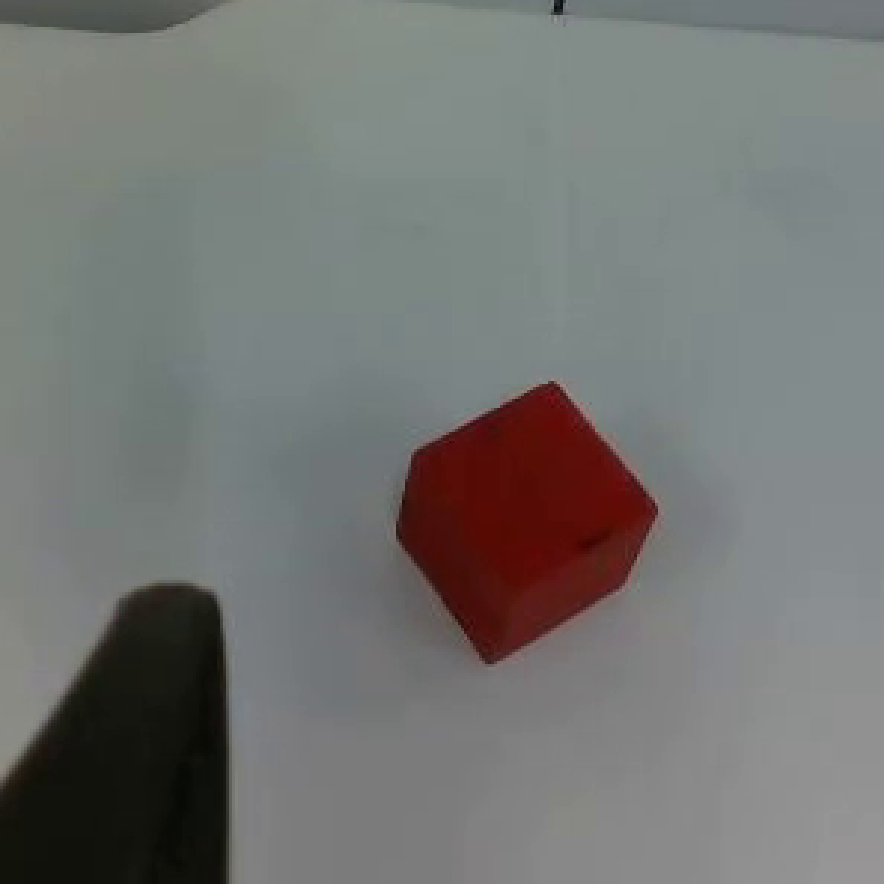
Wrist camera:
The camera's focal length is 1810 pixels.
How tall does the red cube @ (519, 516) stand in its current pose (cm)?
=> 5.2 centimetres
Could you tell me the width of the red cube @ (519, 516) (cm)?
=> 6.7 centimetres
